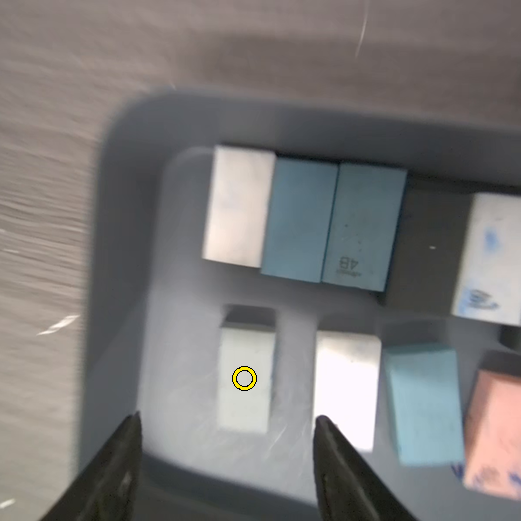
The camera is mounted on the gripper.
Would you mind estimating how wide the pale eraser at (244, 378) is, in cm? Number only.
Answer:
2.5
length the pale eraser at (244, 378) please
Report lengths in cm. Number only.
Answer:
4.6
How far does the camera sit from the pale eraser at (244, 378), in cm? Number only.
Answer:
13.2
